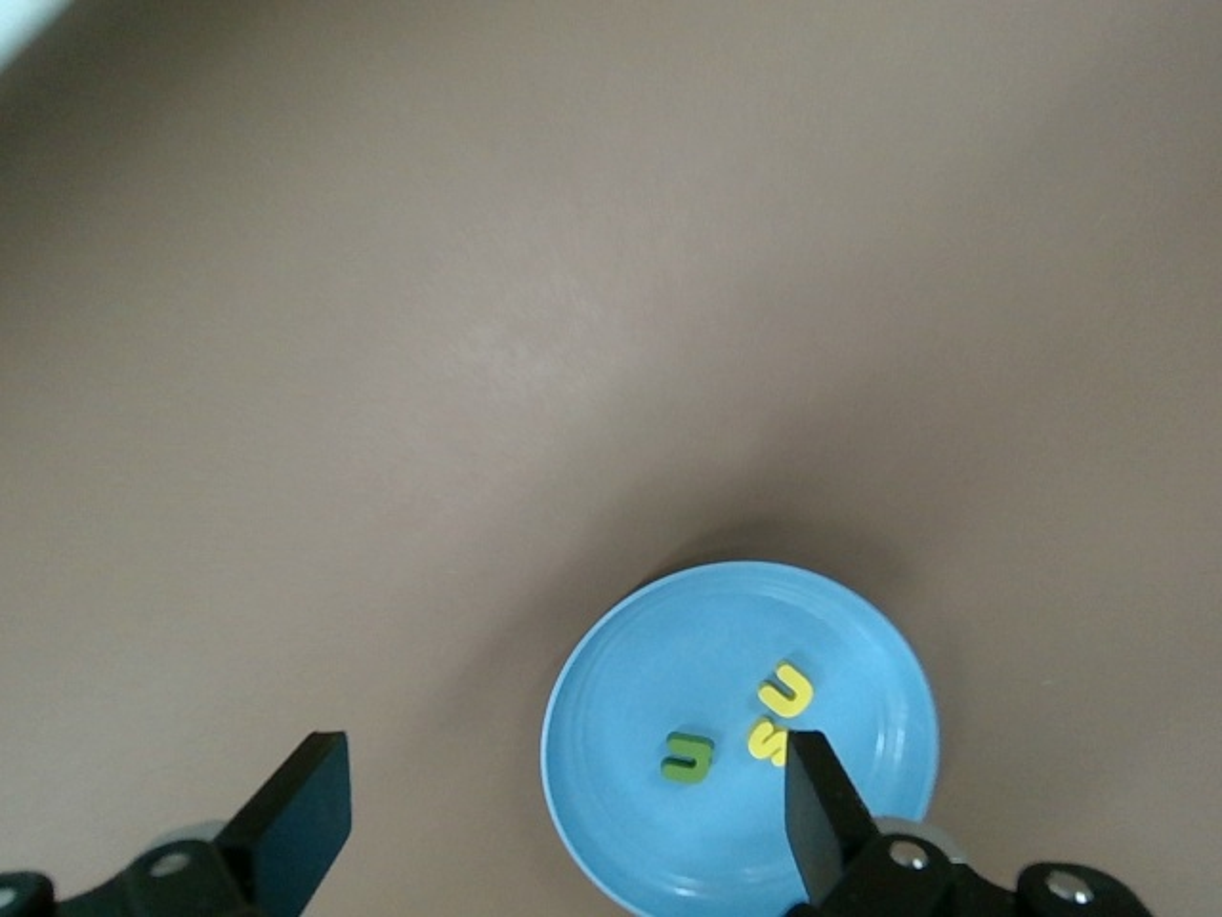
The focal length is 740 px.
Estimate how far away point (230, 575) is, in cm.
37.6
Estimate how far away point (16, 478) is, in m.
0.37
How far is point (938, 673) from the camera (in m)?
0.39
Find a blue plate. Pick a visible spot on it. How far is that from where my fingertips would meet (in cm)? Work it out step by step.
Where the fingertips would meet: pixel (570, 747), depth ≈ 16.4 cm
Blue plate: pixel (676, 663), depth ≈ 38.2 cm
Forward = object depth - fingertip depth = 38.2 - 16.4 = 21.8 cm
Right of the fingertips ≈ 4.1 cm
Down from the fingertips ≈ 3.9 cm
Total distance = √(forward² + right² + down²) = √(21.8² + 4.1² + 3.9²) = 22.5 cm
